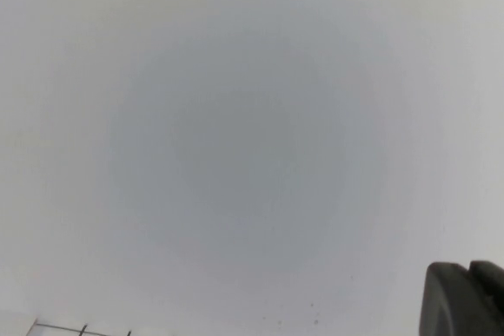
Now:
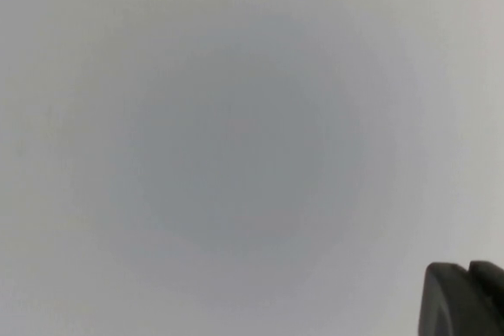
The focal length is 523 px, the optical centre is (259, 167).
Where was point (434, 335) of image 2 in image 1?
on the gripper
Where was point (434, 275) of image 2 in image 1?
on the gripper
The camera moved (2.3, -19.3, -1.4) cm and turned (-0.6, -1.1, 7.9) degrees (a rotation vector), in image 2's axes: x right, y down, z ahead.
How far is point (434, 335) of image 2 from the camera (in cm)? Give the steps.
Same point in image 1: it moves with the camera, so can't triangulate
Depth ~ 10.2 cm
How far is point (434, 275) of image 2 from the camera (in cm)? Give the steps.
Same point in image 1: it moves with the camera, so can't triangulate
Depth ~ 10.5 cm
